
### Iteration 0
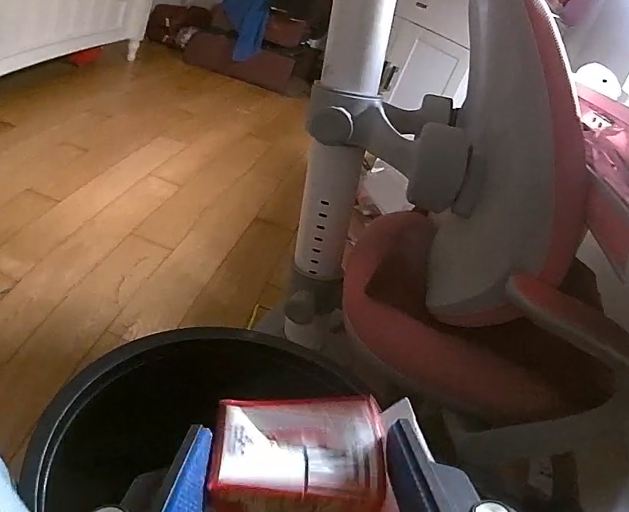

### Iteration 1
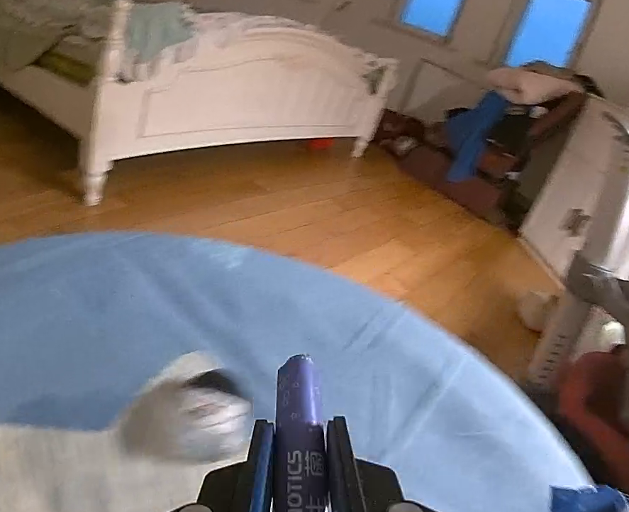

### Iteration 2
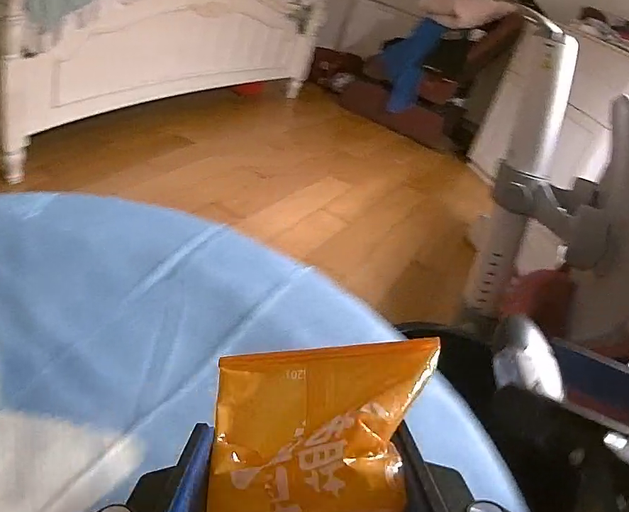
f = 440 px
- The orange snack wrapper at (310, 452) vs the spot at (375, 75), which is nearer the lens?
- The orange snack wrapper at (310, 452)
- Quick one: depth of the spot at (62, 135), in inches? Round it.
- 61 inches
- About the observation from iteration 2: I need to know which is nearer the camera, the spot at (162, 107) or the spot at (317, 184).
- The spot at (317, 184)
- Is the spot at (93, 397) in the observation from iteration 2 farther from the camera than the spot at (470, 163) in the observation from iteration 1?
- No
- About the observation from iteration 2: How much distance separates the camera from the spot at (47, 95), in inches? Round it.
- 47 inches
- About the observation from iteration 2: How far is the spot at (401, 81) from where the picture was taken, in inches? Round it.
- 98 inches
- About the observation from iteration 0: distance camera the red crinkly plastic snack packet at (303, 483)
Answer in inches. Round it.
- 4 inches
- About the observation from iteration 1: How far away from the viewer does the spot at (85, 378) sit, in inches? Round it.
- 8 inches
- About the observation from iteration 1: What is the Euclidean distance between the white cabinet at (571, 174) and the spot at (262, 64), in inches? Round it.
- 74 inches
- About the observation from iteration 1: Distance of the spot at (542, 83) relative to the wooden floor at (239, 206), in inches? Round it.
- 80 inches
